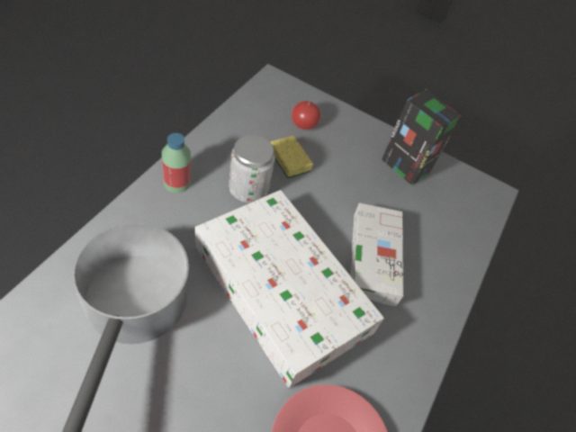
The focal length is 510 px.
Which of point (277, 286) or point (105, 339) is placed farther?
point (277, 286)

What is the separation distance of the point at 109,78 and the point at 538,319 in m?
1.859

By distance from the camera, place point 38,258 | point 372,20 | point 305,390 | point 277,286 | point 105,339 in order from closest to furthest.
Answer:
point 105,339
point 305,390
point 277,286
point 38,258
point 372,20

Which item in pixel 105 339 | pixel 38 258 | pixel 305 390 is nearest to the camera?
pixel 105 339

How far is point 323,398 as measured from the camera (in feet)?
2.595

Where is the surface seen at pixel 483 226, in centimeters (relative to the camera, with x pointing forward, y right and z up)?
(107.1, 40.7, -2.2)

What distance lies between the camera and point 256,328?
0.820 meters

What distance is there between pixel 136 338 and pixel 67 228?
1.000 metres

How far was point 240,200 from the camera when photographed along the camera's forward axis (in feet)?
3.301

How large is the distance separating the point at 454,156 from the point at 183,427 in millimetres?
1731

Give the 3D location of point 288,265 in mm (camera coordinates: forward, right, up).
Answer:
(868, 1, -84)

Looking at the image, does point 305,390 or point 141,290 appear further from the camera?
point 141,290

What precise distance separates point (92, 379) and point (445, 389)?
116.6 centimetres

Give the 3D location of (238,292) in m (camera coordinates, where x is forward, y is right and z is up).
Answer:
(0.832, -0.081, -0.124)

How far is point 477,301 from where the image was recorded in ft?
5.672

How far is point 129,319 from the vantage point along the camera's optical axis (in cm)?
73.5

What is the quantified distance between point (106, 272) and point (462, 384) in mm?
1142

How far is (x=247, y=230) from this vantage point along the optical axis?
2.947ft

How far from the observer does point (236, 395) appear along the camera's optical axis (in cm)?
78.7

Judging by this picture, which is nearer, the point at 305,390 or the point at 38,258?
the point at 305,390

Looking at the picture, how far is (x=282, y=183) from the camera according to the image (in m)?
1.059

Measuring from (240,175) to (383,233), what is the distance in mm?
289

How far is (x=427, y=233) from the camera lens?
1.036 meters
